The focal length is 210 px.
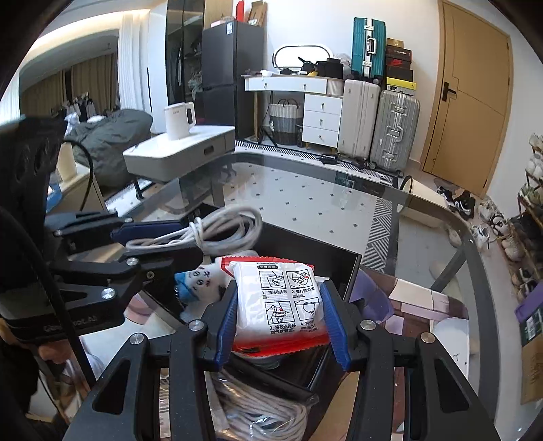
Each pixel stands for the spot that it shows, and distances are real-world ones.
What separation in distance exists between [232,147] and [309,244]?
4.079 ft

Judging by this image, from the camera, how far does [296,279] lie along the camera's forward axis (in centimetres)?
11.8

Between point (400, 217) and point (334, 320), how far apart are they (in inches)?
13.86

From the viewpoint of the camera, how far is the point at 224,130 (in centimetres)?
114.7

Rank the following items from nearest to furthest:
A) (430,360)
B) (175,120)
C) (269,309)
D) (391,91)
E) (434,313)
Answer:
(430,360)
(269,309)
(434,313)
(175,120)
(391,91)

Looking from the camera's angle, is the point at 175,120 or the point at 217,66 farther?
the point at 217,66

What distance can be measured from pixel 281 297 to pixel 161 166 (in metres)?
1.04

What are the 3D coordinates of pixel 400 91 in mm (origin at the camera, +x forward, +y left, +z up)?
(1194, -977, 1185)

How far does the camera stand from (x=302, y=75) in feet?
4.69

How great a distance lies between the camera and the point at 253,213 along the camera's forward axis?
0.17 metres

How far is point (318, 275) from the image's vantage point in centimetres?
19.9

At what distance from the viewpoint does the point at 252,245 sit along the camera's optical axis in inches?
6.81

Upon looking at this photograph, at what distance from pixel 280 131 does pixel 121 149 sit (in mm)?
1510

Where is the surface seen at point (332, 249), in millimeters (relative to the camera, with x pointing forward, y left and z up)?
(177, -44, -12)

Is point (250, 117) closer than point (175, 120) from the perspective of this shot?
No

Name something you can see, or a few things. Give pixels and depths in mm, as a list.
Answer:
- box (339, 261): 179 mm

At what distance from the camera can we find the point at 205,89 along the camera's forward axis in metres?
1.82

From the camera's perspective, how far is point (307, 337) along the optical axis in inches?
4.02
